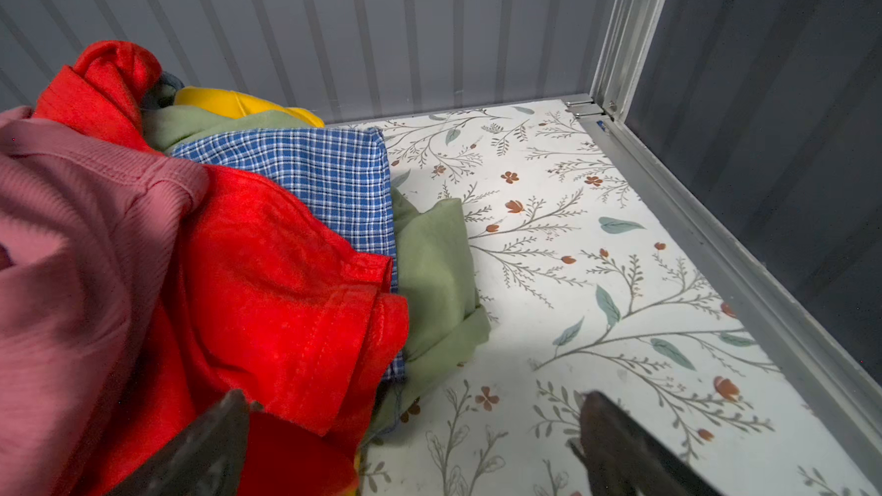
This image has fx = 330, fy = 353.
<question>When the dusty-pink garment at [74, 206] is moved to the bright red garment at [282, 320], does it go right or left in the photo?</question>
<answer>Right.</answer>
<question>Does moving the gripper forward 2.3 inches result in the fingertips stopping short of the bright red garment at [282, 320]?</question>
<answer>No.</answer>
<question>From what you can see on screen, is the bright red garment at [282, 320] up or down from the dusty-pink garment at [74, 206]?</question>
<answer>Down.</answer>
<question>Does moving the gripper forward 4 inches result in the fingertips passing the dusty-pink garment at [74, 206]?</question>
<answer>Yes.</answer>
